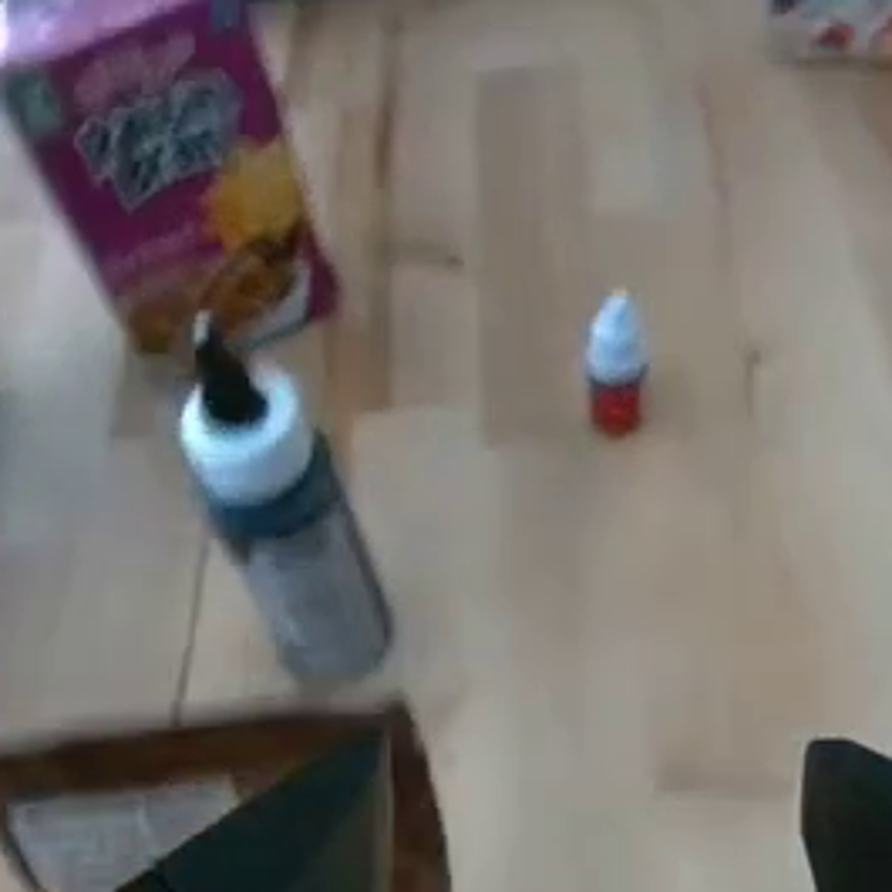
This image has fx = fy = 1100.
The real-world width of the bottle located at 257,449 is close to 0.030 m.
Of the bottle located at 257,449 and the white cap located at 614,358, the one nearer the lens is the bottle.
